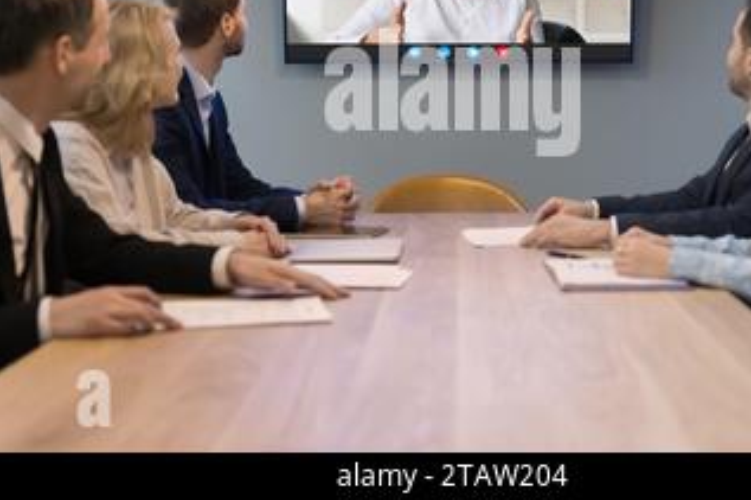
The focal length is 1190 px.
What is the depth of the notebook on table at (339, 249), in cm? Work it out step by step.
Edges: (289, 249), (403, 249)
Physical span ≈ 23.7 cm
Span in the image = 403 - 289 = 114 px
Distance = focal length * physical span / span in the image = 1190 * 23.7 / 114 = 247.4 cm
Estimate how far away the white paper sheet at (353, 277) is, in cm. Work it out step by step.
Edges: (301, 268), (409, 268)
Physical span ≈ 19.7 cm
Span in the image = 409 - 301 = 108 px
Distance = focal length * physical span / span in the image = 1190 * 19.7 / 108 = 217.1 cm
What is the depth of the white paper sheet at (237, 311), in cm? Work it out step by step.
Edges: (165, 313), (331, 312)
Physical span ≈ 25.0 cm
Span in the image = sqrt((331 - 165)^2 + (313 - 312)^2) = 166 px
Distance = focal length * physical span / span in the image = 1190 * 25.0 / 166 = 179.2 cm
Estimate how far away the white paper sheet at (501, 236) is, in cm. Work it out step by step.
Edges: (461, 234), (530, 231)
Physical span ≈ 15.6 cm
Span in the image = sqrt((530 - 461)^2 + (234 - 231)^2) = 69 px
Distance = focal length * physical span / span in the image = 1190 * 15.6 / 69 = 269.0 cm
